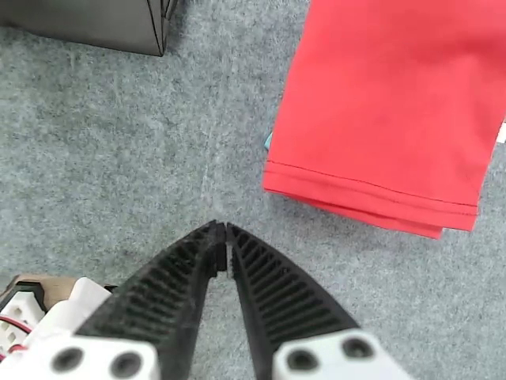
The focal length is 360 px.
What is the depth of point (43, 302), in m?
0.25
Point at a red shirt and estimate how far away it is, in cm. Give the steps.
Pixel: (387, 103)
Edges: (290, 71), (499, 129)
Apparent size = √((499 − 290)² + (129 − 71)²) = 217 px
Physical size ≈ 14.5 cm
Distance = focal length × physical size ÷ apparent size = 360 × 14.5 ÷ 217 = 24.1 cm
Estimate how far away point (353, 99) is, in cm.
23.2
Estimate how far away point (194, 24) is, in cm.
25.5
